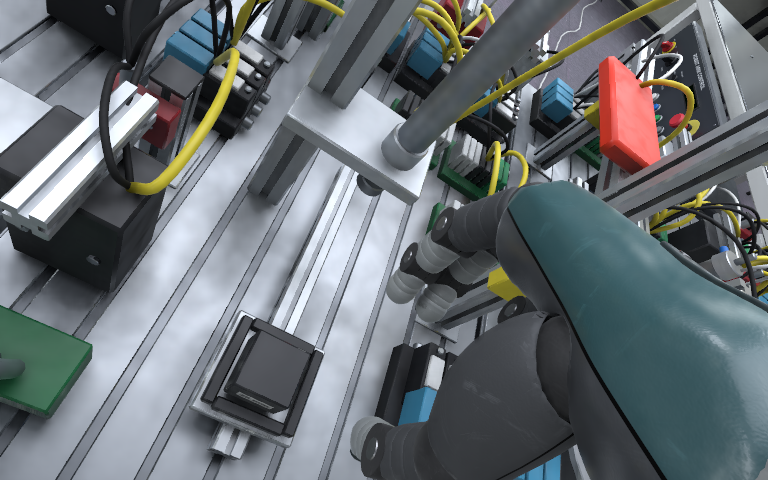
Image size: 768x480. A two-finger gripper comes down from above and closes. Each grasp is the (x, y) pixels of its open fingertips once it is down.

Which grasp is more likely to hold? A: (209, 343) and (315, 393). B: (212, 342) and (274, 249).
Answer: A

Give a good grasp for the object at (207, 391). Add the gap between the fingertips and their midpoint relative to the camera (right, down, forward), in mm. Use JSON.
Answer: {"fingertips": [[193, 359], [315, 410]], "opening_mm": 90, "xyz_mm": [-85, 98, 307]}

